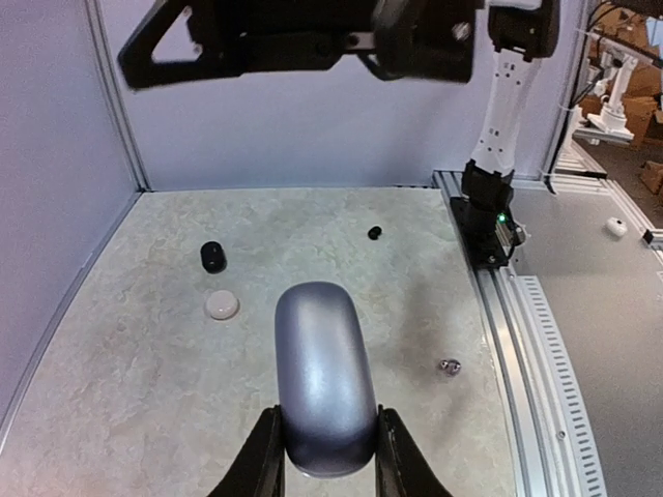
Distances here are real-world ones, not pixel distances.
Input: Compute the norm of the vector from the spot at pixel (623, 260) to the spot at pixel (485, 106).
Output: 44.1 centimeters.
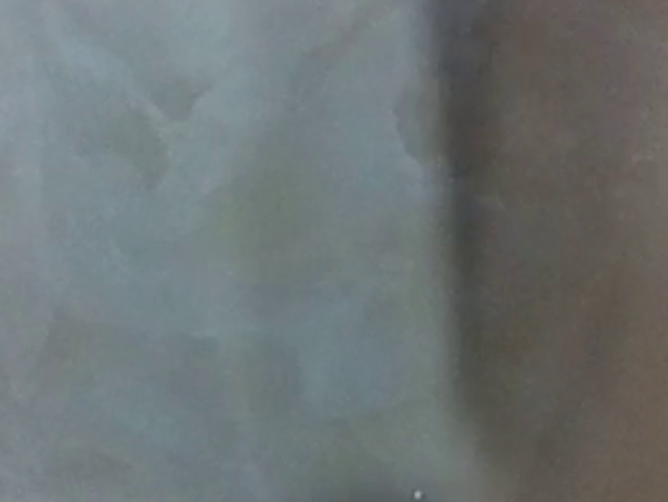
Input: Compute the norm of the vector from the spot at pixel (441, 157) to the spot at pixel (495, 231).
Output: 0.8 centimeters.
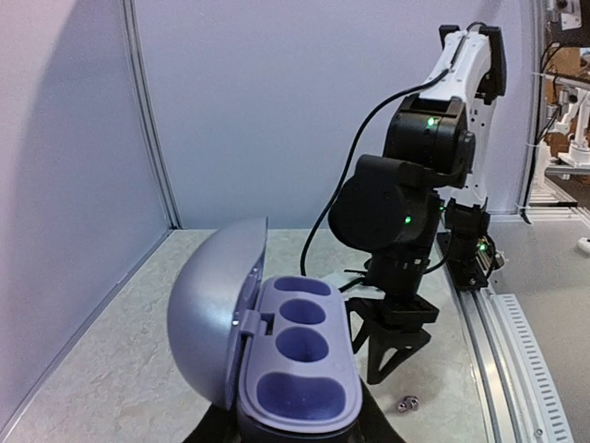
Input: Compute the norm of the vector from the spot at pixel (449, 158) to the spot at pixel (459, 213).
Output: 32.1 centimeters.
